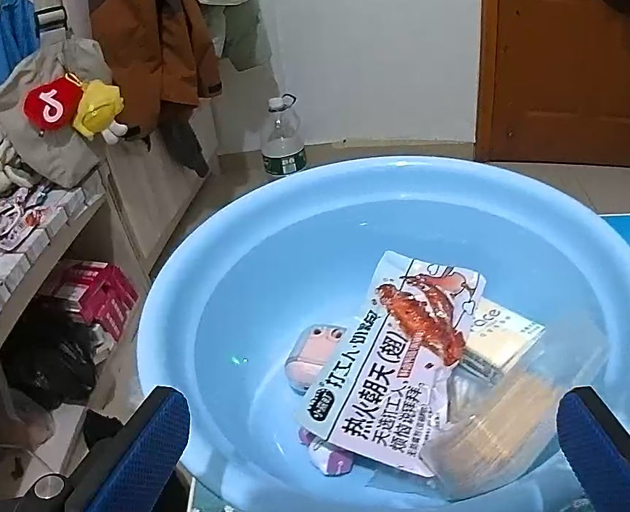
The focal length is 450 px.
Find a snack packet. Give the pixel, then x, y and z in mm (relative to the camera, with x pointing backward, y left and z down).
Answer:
[389, 387], at (-229, -39, 70)

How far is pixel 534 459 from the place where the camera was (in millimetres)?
146

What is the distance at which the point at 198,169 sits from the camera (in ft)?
4.504

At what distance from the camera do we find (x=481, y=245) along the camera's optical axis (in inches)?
11.44

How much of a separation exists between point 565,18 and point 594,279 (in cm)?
147.7

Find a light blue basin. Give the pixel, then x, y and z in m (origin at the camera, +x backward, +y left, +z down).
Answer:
(244, 307), at (-0.273, 0.044, 0.032)

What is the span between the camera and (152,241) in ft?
4.053

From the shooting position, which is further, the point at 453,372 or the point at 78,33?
the point at 78,33

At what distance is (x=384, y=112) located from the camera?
62.15 inches

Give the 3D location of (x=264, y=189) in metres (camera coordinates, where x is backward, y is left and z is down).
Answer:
(-0.293, 0.034, -0.043)

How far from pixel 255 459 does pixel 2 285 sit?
0.692m

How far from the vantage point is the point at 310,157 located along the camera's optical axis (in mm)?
1689

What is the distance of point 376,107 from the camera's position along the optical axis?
1.566m

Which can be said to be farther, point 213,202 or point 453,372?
point 213,202

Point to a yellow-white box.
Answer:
(501, 340)

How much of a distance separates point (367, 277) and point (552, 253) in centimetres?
13.0

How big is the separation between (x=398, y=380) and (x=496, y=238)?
0.401ft

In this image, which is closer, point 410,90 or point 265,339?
point 265,339

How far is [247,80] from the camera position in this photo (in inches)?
61.19

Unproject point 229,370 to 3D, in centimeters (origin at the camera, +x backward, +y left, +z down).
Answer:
(-24.8, 5.0, 6.5)
